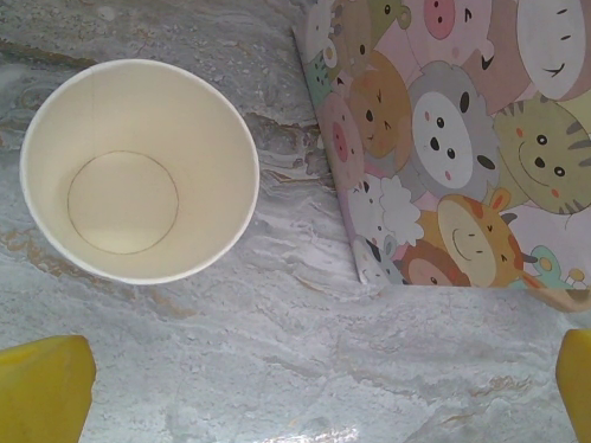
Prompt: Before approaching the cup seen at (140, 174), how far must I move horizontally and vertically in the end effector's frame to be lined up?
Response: It's 0.109 metres left and 0.043 metres down in the gripper's frame.

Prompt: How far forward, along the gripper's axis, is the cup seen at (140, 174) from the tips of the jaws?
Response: About 0.183 metres, forward only.

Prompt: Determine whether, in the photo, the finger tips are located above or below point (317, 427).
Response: In the photo, the finger tips are above point (317, 427).

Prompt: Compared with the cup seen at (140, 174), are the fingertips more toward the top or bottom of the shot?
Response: The fingertips are nearer the bottom of the shot than the cup seen at (140, 174).

